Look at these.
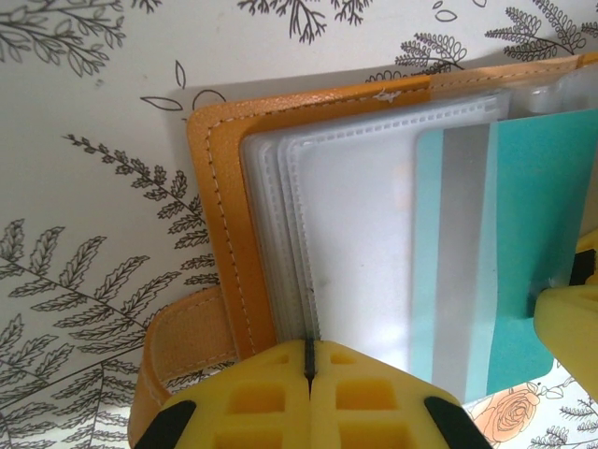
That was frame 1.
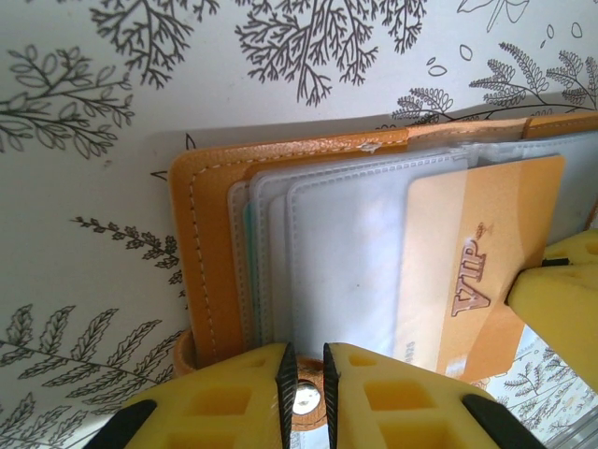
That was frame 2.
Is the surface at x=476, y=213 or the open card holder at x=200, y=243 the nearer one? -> The open card holder at x=200, y=243.
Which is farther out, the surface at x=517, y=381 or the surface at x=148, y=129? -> The surface at x=517, y=381.
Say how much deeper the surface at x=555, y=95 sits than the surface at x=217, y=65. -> Around 5.0 cm.
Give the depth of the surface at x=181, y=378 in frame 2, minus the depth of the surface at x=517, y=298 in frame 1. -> -3.4 cm.
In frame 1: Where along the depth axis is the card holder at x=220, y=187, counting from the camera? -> Around 7.9 cm.
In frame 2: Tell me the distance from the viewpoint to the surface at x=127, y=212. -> Around 7.1 cm.
